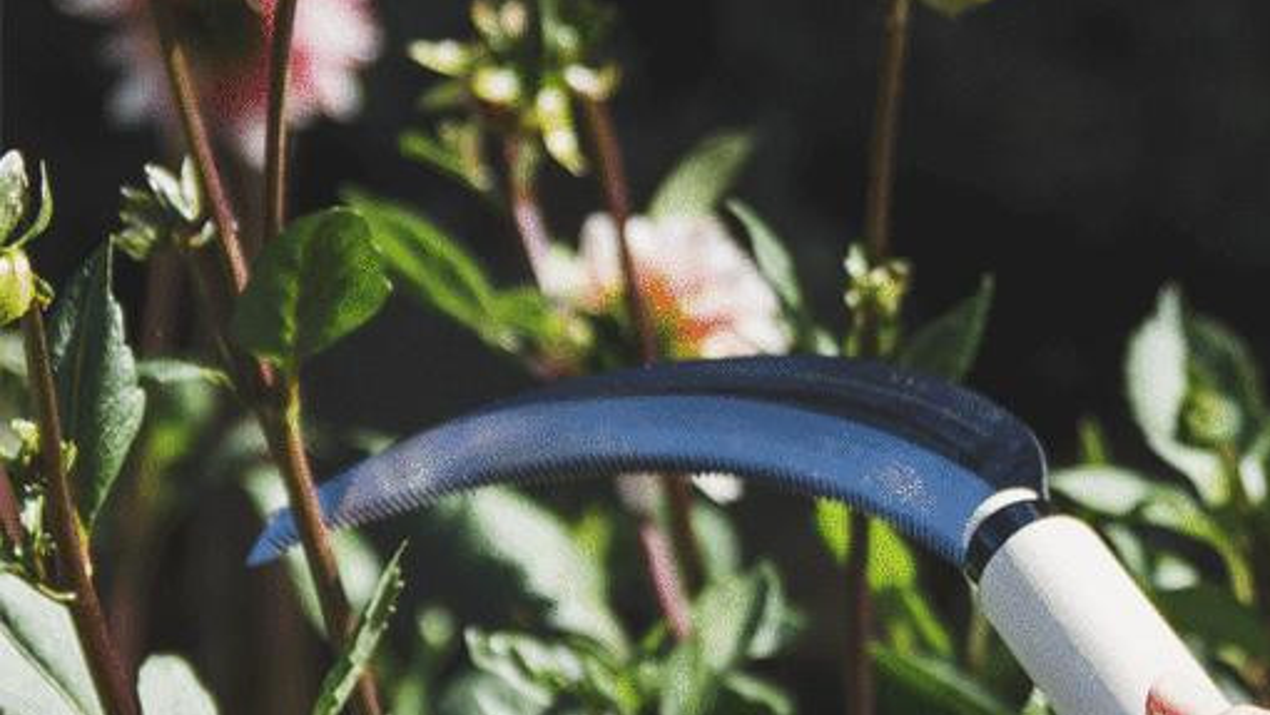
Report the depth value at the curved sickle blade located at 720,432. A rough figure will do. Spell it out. Ninety-five centimetres
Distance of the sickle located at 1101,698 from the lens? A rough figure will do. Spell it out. Ninety-one centimetres
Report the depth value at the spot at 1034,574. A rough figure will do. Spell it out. Ninety-one centimetres
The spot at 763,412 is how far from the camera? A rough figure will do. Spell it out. Ninety-five centimetres
